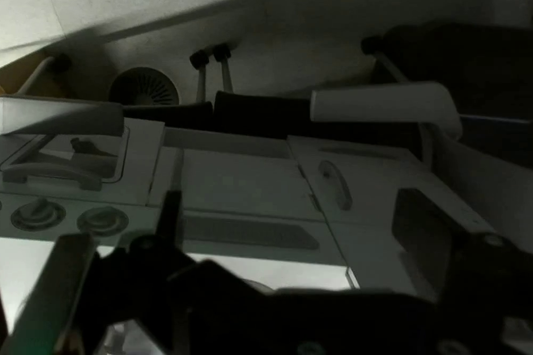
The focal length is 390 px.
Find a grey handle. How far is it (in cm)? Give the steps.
Pixel: (15, 175)
Edges: (2, 170), (101, 179)
Apparent size = sqrt((101 - 2)**2 + (179 - 170)**2) = 99 px
Actual size ~ 12.6 cm
Distance = focal length * actual size / apparent size = 390 * 12.6 / 99 = 49.6 cm
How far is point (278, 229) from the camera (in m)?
0.500
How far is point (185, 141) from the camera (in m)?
0.743
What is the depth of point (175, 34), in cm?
121.6
